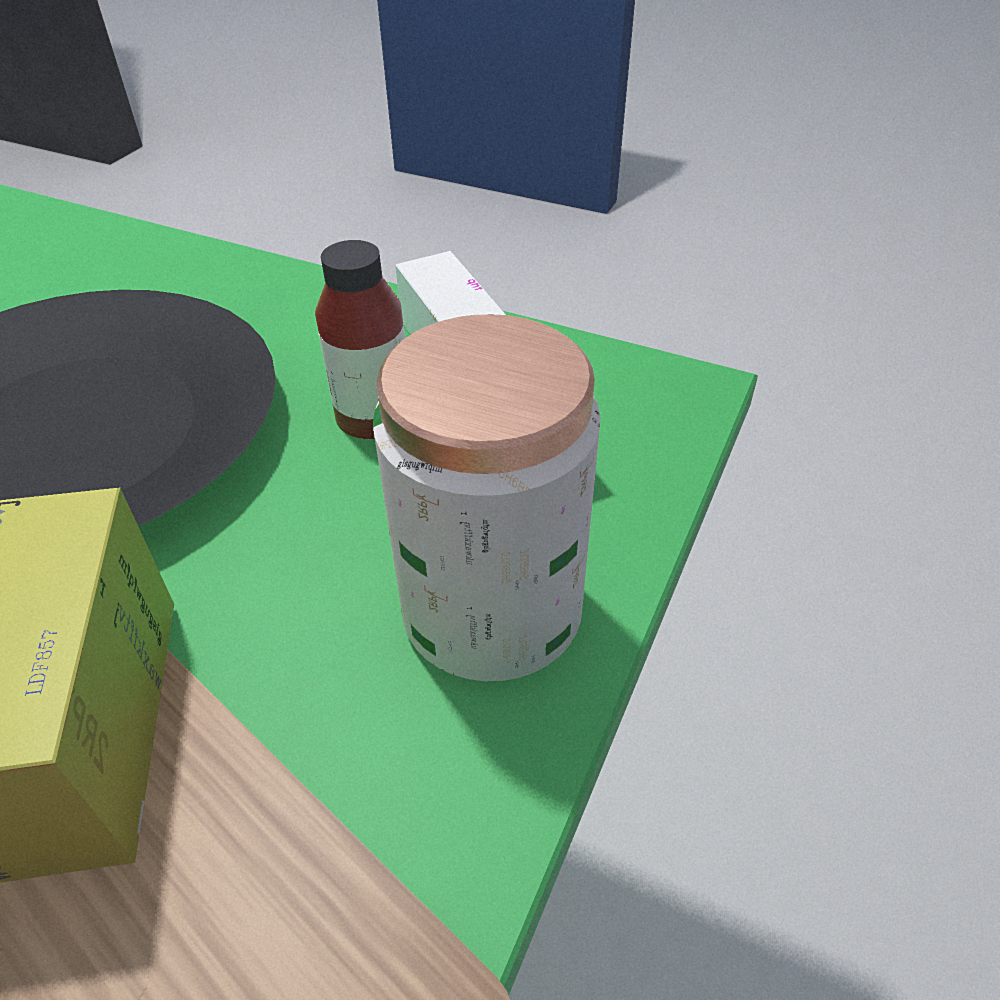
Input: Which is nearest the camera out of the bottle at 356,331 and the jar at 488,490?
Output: The jar
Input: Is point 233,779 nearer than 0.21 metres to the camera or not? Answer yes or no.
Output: No
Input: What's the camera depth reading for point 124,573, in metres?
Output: 0.34 metres
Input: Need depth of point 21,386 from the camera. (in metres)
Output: 0.52 metres
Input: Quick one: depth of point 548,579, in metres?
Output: 0.33 metres
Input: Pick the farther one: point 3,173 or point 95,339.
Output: Point 3,173
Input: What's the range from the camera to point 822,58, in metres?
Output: 2.75 metres
